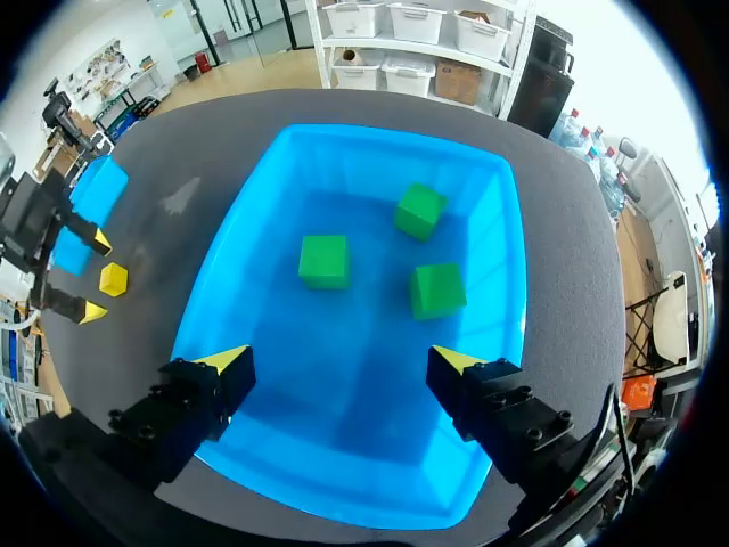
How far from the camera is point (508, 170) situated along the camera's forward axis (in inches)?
4.93

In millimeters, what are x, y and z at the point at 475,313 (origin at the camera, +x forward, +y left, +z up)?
(144, -84, -32)

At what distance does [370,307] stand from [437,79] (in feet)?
4.932

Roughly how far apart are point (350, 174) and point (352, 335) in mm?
125

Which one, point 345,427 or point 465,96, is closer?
point 345,427

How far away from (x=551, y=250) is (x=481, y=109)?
1.431 metres

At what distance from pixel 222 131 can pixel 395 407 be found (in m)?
0.412

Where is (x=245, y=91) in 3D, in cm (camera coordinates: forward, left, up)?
(171.5, 101.5, 169.1)

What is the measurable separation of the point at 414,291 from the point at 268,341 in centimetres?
11.1

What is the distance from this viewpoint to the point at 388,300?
171 millimetres

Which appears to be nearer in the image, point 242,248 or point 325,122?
point 242,248

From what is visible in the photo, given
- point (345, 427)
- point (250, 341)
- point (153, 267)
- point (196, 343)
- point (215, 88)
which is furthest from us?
point (215, 88)

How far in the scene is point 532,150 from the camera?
0.229 meters

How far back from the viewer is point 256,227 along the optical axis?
0.159m

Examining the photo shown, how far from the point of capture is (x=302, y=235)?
0.197 meters

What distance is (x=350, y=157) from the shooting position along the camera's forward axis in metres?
0.170

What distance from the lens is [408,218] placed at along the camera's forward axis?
17.0 centimetres

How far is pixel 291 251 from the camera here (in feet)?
0.629

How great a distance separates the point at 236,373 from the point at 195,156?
13.43 inches

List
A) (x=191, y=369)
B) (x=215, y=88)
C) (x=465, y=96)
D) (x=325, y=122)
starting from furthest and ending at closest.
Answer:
1. (x=215, y=88)
2. (x=465, y=96)
3. (x=325, y=122)
4. (x=191, y=369)

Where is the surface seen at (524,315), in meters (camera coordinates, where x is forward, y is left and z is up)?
(0.098, -0.089, -0.025)

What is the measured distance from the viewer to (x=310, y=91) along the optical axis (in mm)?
309

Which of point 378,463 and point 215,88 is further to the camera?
point 215,88
